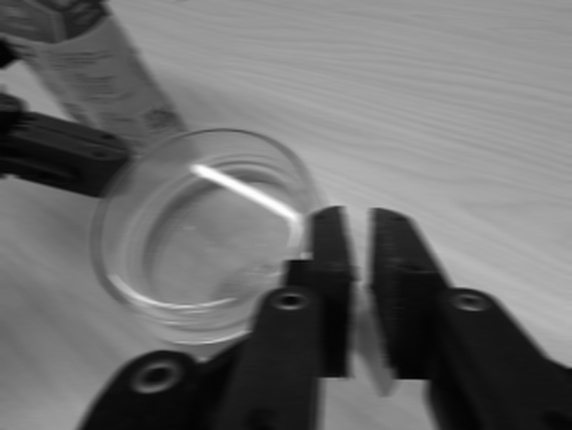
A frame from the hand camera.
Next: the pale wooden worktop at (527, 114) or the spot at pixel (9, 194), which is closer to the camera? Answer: The pale wooden worktop at (527, 114).
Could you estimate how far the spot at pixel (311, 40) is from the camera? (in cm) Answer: 37.0 centimetres.
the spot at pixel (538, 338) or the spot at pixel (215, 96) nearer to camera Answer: The spot at pixel (538, 338).
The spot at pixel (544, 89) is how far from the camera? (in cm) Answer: 27.5 centimetres.
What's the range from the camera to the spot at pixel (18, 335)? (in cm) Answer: 25.5 centimetres.
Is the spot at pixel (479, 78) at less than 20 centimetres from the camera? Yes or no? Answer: No.
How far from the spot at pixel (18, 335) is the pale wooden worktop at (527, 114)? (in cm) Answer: 36.7 centimetres.
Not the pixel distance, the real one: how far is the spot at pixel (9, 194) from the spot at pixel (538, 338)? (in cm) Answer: 38.6 centimetres.
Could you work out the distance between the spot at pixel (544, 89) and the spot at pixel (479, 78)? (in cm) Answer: 4.7 centimetres.
